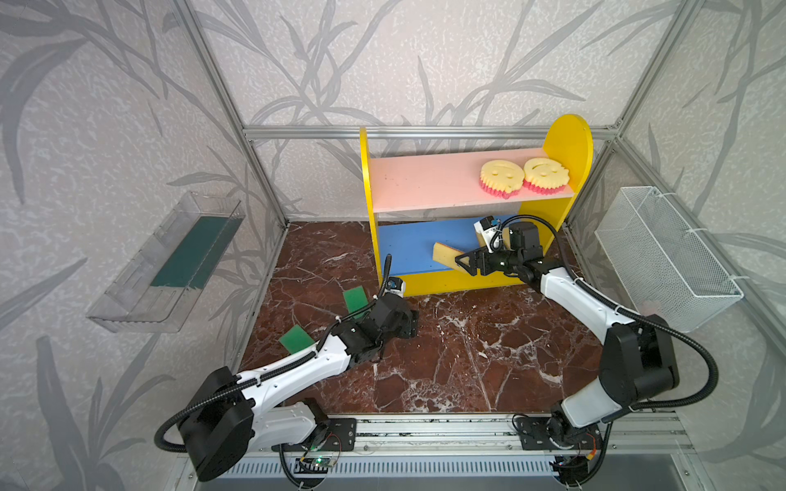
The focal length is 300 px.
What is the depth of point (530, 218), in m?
0.768
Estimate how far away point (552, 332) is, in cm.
93.4
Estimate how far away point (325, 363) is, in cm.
52.0
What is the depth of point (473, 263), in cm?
78.1
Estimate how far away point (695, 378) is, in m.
0.737
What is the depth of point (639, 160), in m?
0.886
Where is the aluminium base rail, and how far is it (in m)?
(485, 441), 0.745 m
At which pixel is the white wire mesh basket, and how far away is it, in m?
(672, 277), 0.643 m
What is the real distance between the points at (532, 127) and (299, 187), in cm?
85.7
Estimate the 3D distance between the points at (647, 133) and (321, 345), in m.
1.044
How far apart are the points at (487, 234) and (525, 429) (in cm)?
49.8
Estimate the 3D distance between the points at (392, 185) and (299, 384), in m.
0.472
